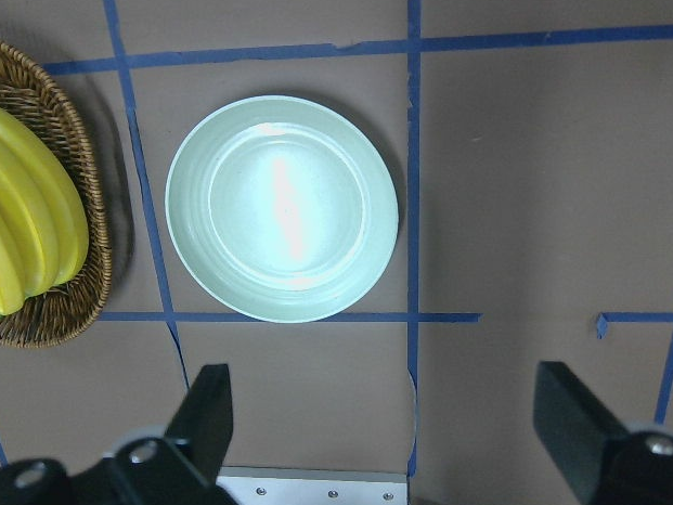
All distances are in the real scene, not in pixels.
distance from the spot at pixel x=488, y=295 to the spot at pixel x=599, y=245 is roughly 10 centimeters
The distance of the spot at pixel x=332, y=434 from the spot at pixel x=14, y=393 is about 35 centimeters.
How much farther the spot at pixel x=488, y=295 is than the spot at pixel x=558, y=30 from the camera: 8 centimeters.
